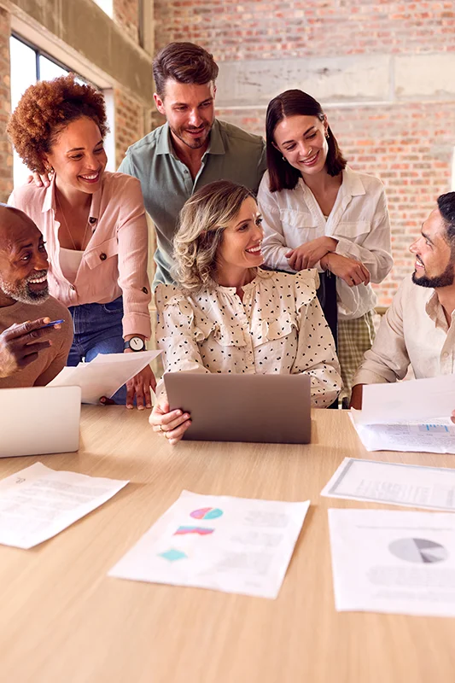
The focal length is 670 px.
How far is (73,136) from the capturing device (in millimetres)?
2104

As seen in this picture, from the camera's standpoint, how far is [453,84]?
6.16 metres

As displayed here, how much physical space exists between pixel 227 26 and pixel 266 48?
0.44 m

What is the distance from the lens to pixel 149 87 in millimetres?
6637

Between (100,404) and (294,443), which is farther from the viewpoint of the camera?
(100,404)

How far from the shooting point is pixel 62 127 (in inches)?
82.6

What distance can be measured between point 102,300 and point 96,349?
0.61 feet

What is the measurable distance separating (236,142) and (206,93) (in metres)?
0.34

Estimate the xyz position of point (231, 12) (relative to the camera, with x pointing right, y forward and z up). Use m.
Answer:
(0.04, 6.43, 3.15)

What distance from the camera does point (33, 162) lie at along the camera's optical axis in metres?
2.16

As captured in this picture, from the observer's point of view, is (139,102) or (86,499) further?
(139,102)

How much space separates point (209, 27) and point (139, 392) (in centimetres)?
548

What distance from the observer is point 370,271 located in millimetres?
2635

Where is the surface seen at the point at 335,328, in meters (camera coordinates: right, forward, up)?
(0.42, 2.60, 0.05)

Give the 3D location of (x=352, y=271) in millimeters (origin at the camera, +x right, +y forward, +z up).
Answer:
(453, 2428, 254)

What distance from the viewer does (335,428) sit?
5.67ft

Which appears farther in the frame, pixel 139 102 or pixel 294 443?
pixel 139 102

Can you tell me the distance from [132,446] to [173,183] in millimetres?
1486

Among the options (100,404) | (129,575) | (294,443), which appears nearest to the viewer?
(129,575)

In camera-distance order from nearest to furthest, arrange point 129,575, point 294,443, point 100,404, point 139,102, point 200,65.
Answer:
point 129,575 < point 294,443 < point 100,404 < point 200,65 < point 139,102

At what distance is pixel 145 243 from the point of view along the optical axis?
232cm

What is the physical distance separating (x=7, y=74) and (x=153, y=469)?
3.61 meters

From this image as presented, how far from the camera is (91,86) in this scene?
2.23 m
